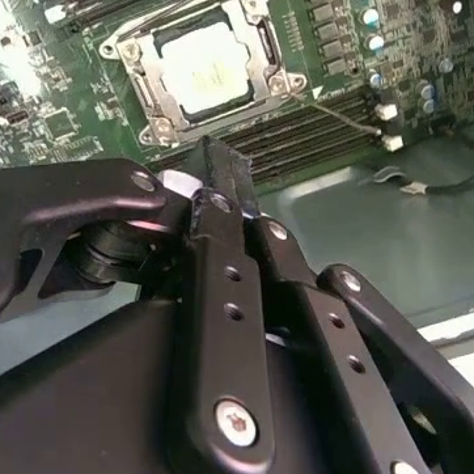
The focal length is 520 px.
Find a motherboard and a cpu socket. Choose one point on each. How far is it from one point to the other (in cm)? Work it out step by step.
Motherboard: at (310, 26), depth ≈ 28.7 cm
Cpu socket: at (200, 56), depth ≈ 28.6 cm
Gap in the image plane ≈ 6.3 cm
Depth gap = 28.7 - 28.6 = 0.1 cm
Straight-line distance = sqrt(gap in the image plane^2 + depth gap^2) = sqrt(6.3^2 + 0.1^2) = 6.3 cm
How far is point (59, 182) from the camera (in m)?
0.10
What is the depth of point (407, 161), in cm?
31.1
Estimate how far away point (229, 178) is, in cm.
14.5
